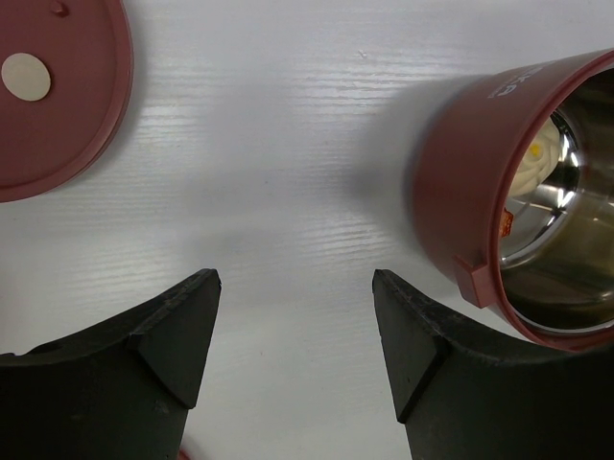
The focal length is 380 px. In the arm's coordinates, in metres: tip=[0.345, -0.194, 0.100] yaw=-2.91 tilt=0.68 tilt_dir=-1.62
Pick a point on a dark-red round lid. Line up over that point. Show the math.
Dark-red round lid: pixel (56, 134)
Where the gripper would land: (269, 228)
Error right in the image ≈ -0.108 m
Error up in the image ≈ 0.058 m
Image right, in the arm's axes = (cos(yaw), sin(yaw)) = (cos(-2.91), sin(-2.91)) = (-0.973, -0.230)
Image up, in the arm's axes = (-sin(yaw), cos(yaw)) = (0.230, -0.973)
Move = error right * image right + error up * image up = -0.108 * (-0.973, -0.230) + 0.058 * (0.230, -0.973) = (0.118, -0.032) m
New position = tip + move = (0.345, -0.194) + (0.118, -0.032) = (0.463, -0.226) m
Distance to move = sqrt(0.118^2 + (-0.032)^2) = 0.122 m
Already lined up (within 0.02 m)? 0.122 >= 0.02, so no
